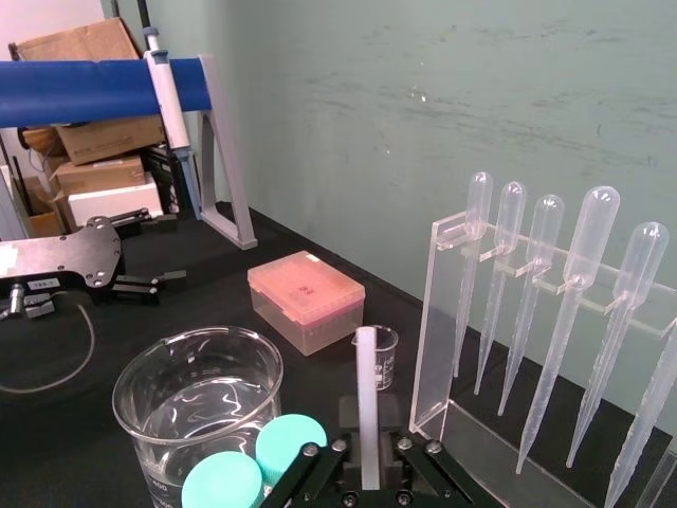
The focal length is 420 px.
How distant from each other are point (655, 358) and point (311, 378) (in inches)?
19.54

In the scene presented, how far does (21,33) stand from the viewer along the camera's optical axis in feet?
6.554

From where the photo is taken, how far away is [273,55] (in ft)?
3.519

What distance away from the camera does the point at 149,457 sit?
0.220m

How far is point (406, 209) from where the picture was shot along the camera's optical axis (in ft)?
2.860

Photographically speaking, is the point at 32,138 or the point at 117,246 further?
the point at 32,138

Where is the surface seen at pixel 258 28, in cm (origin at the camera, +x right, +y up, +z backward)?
(-22.0, 61.0, -108.5)

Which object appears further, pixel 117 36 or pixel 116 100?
pixel 117 36

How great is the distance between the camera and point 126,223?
0.394 meters

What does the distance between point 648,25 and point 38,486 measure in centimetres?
74.1

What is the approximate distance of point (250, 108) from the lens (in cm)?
125.7

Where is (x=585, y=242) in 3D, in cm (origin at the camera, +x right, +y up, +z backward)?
(11.6, 0.9, -19.8)

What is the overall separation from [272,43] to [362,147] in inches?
15.88

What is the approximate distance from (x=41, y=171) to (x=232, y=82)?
4.917ft

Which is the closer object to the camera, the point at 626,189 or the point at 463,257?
the point at 463,257

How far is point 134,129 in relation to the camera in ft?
5.538

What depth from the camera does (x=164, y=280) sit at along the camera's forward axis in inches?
14.22
